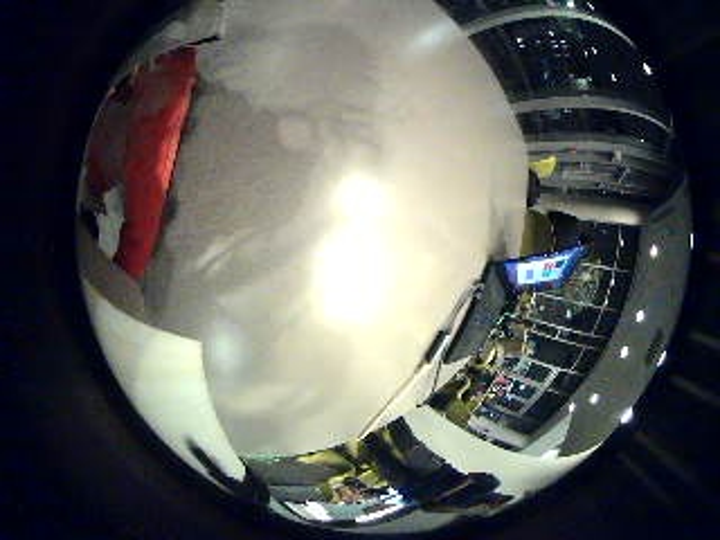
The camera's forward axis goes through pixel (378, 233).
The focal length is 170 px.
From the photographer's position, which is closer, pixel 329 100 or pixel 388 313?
pixel 329 100

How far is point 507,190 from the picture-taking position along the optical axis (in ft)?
1.375

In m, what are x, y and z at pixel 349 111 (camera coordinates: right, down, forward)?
(-0.026, -0.095, 0.121)

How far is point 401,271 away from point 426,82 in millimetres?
238

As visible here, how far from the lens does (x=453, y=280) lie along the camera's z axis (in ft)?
0.839

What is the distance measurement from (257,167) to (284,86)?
64mm

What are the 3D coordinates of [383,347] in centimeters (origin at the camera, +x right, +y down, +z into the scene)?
(0.2, 14.7, 17.8)

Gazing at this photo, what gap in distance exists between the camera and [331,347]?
0.135 metres

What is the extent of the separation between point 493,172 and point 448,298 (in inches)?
11.43

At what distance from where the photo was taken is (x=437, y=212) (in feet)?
0.674

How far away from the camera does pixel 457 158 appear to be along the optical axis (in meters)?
0.225

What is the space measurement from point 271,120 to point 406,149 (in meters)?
0.124

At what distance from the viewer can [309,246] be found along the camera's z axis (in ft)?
0.383

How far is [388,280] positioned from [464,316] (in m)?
0.268

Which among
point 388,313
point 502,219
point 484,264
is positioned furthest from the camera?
point 502,219

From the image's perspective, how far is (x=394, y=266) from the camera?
171 millimetres

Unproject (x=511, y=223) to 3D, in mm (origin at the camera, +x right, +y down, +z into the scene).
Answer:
(448, -9, 493)

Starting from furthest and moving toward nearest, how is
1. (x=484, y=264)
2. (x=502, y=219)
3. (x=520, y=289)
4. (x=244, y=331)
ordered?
(x=520, y=289) > (x=502, y=219) > (x=484, y=264) > (x=244, y=331)

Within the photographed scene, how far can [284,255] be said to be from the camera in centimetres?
10.6

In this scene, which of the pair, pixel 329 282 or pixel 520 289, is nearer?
pixel 329 282

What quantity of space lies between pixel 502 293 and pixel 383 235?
1.871 ft

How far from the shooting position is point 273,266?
10.2cm

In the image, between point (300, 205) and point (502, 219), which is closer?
point (300, 205)
